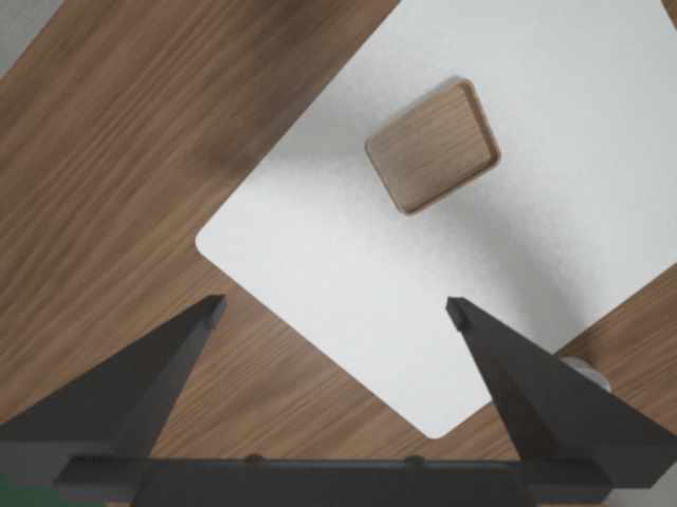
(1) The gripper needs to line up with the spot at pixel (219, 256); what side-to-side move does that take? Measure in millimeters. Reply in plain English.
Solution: The off-center distance of the spot at pixel (219, 256) from the gripper centerline is 109 mm to the left.
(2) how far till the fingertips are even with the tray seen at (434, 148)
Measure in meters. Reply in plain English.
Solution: The remaining forward travel before the fingers are even with the tray seen at (434, 148) is 0.147 m.
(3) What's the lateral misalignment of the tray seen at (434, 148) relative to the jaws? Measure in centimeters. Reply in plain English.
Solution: Compared with the fingertips, the tray seen at (434, 148) sits off to the side by 8.1 cm to the right.
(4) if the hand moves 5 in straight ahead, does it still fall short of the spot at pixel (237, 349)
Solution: No
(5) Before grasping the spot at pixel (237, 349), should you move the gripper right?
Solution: No
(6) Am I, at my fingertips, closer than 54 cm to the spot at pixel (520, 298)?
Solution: Yes
